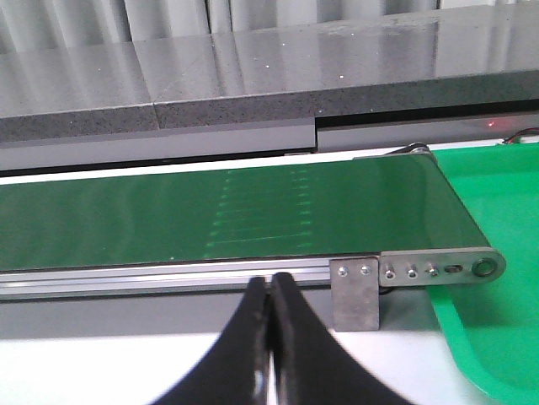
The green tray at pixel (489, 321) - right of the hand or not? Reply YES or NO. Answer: YES.
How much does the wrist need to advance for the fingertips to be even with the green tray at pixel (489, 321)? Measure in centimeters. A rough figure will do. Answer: Around 16 cm.
